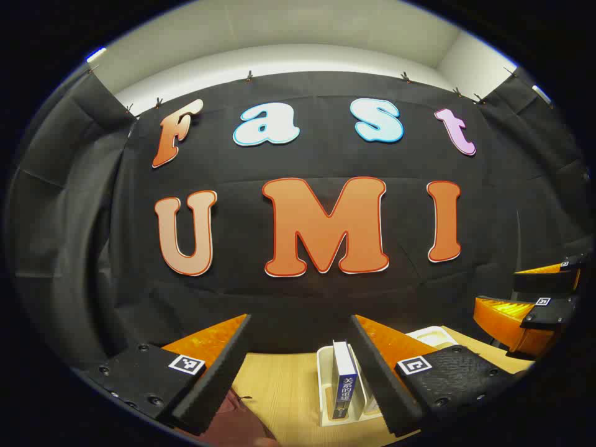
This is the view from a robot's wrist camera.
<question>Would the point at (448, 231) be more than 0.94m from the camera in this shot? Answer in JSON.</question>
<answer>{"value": false}</answer>
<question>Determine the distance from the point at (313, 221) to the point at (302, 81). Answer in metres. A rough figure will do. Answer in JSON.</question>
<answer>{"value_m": 0.66}</answer>
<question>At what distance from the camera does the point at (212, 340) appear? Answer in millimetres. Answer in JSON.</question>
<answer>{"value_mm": 90}</answer>
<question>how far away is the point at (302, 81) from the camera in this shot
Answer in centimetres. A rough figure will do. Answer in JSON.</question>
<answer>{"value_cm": 62}</answer>
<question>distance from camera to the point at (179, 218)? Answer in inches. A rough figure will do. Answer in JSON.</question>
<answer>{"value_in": 23}</answer>
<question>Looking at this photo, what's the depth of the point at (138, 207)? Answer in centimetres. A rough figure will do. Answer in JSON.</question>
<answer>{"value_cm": 61}</answer>
